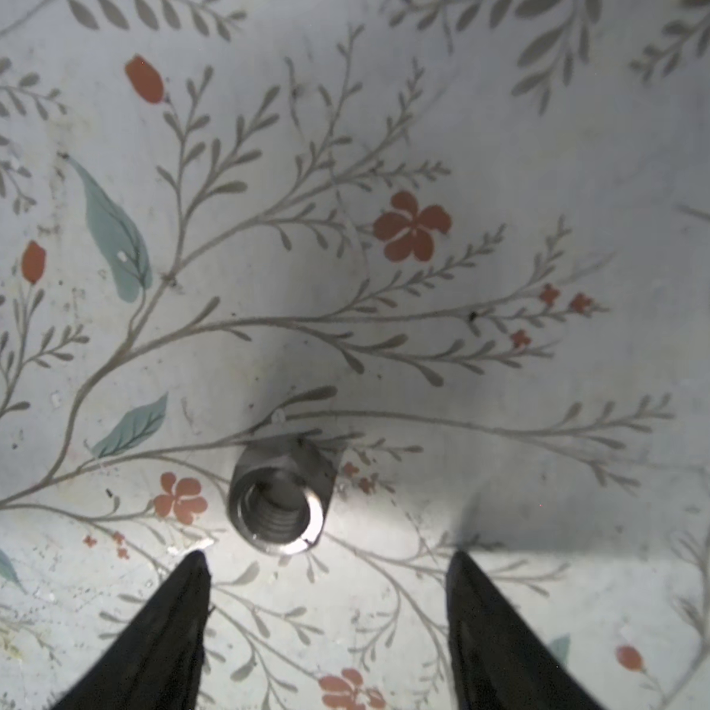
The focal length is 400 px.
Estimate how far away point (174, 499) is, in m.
0.111
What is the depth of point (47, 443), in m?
0.113
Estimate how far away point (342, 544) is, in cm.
10.7
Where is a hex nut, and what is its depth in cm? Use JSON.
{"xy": [283, 479], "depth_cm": 9.1}
